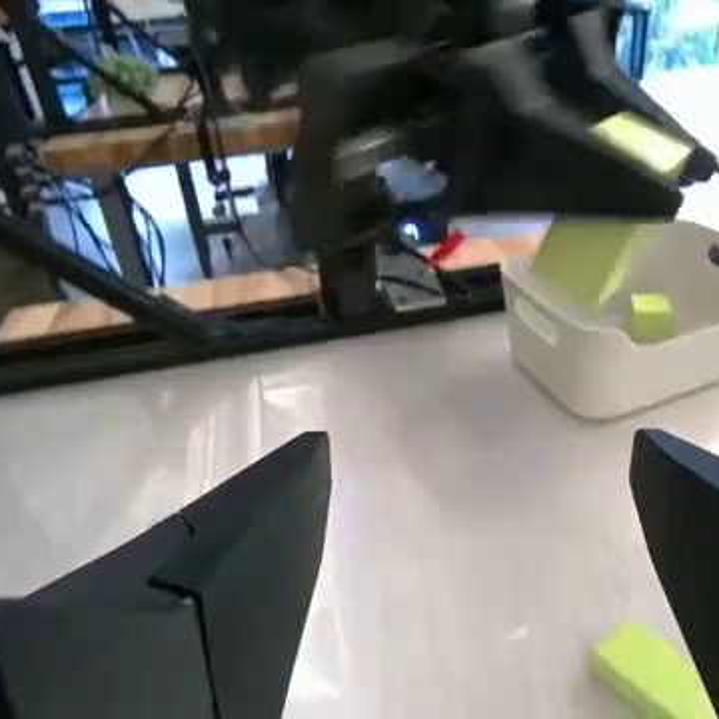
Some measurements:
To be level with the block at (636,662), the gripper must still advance 0.130 m.
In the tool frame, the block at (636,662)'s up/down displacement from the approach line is 0.179 m down.
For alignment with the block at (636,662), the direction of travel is right.
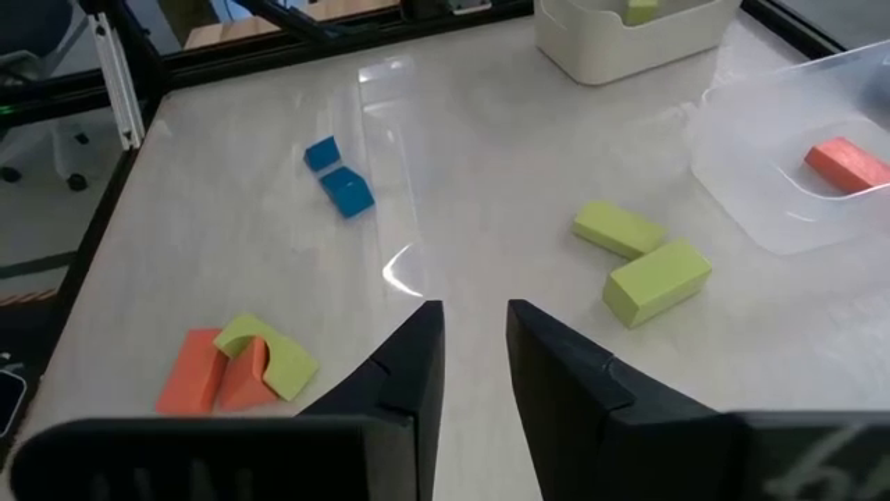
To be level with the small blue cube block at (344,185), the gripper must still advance 0.297 m.
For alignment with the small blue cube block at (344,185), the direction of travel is left.
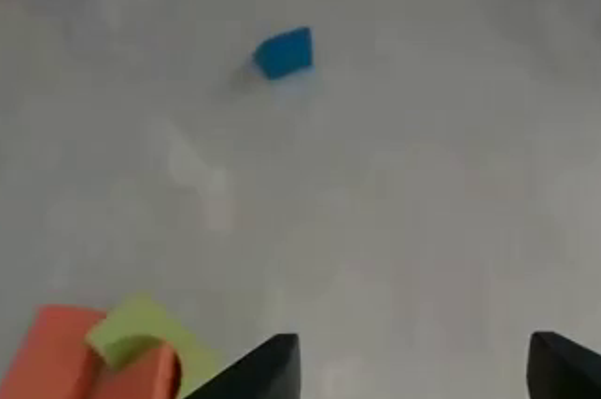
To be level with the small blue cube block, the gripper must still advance 0.285 m.
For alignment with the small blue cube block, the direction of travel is left.
